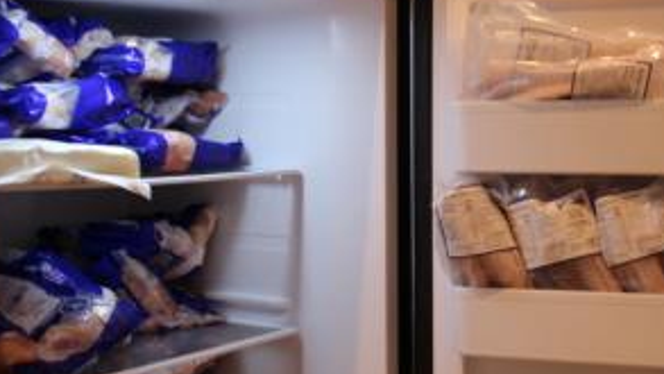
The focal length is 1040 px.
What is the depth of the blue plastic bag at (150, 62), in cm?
139.8
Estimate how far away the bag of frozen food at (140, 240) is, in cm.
144.5
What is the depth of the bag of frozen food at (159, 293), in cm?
140.4
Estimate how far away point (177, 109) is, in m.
1.465
